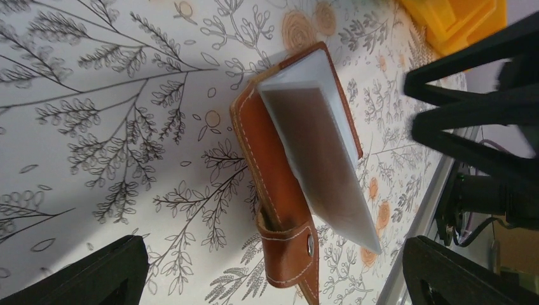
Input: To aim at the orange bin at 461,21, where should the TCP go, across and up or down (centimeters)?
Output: Shift it 23.0 cm to the right and 7.5 cm up.
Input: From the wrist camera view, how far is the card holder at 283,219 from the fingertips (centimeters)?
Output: I'd put it at 1.8 cm.
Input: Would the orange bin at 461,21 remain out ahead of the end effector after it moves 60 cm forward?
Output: no
